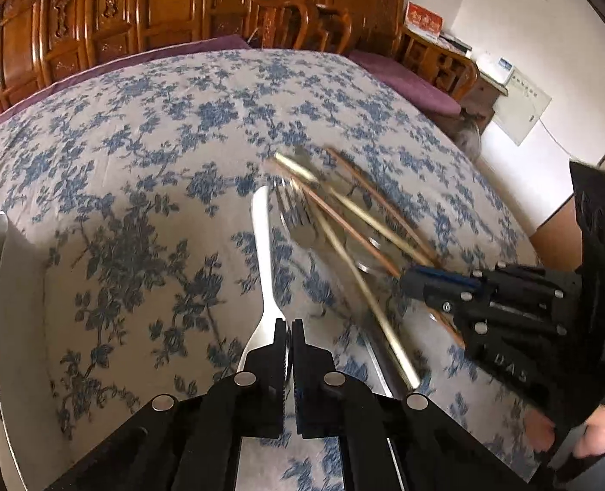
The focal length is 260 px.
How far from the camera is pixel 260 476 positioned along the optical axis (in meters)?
0.101

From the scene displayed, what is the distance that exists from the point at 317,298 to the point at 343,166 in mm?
143

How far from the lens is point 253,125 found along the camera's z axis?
262 millimetres

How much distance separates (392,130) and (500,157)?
1.538 meters

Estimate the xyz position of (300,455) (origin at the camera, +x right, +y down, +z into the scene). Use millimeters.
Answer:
(0, 116, 112)

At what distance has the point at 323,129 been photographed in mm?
284

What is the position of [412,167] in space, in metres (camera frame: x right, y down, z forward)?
(0.130, -0.093, 0.284)

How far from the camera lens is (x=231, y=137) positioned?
9.58 inches

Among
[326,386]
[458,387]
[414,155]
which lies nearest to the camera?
[326,386]

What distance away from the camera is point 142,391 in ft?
0.368

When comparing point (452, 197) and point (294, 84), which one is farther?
point (294, 84)

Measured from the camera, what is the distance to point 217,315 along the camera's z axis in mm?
149

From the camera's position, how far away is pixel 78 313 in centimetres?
12.3

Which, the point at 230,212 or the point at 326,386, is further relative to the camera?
the point at 230,212

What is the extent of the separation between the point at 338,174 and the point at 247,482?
0.824ft

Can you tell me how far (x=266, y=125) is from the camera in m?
0.266

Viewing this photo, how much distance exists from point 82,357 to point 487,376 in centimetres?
30.0

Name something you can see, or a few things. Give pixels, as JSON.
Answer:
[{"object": "white plastic spoon", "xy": [262, 244]}, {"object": "white rectangular plastic tray", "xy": [10, 313]}]
